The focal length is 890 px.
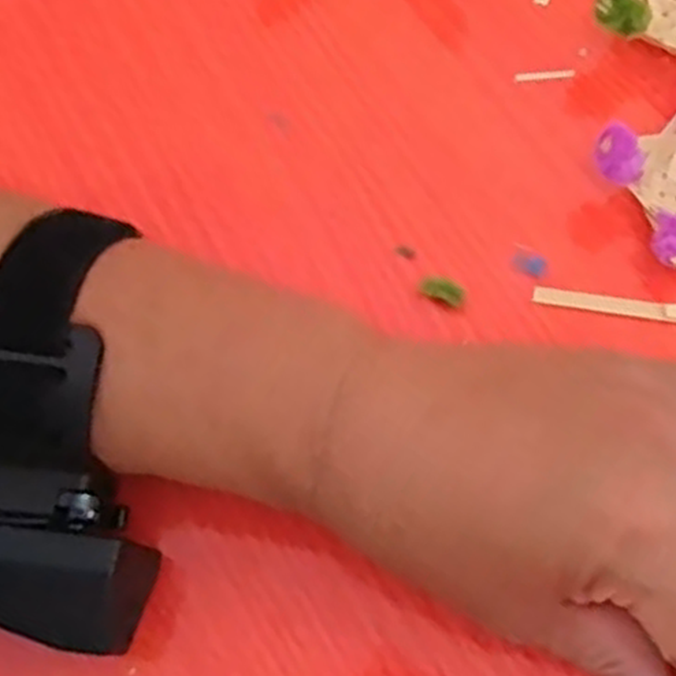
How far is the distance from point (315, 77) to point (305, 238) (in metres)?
0.07

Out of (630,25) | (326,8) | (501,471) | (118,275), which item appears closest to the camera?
(501,471)

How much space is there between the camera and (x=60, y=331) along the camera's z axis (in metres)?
0.22

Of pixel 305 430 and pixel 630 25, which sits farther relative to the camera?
pixel 630 25

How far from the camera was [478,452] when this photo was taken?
206 millimetres

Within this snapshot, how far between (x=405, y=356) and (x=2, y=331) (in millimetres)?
97

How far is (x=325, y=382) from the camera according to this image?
222 millimetres

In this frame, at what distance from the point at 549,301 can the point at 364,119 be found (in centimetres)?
9.7

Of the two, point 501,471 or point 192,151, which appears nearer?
point 501,471

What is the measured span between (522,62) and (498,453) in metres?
0.18

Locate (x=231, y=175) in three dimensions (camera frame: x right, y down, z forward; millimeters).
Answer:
(-36, -57, 320)

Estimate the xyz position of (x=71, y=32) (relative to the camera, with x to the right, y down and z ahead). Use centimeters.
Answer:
(-9.5, -11.2, 34.2)

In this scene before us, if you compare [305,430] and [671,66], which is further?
[671,66]

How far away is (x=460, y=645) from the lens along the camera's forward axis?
0.824 feet

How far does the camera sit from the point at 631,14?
11.70 inches

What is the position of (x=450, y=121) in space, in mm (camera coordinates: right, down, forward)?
(42, -79, 323)

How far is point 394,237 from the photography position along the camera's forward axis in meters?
0.30

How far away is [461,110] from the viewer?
0.33 m

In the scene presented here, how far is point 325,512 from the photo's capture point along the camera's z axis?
22.0 cm

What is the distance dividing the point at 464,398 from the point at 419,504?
0.03 m

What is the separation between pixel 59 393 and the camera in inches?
8.81

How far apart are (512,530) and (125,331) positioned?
10.4 centimetres

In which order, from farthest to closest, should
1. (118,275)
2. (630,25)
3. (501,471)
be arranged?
1. (630,25)
2. (118,275)
3. (501,471)
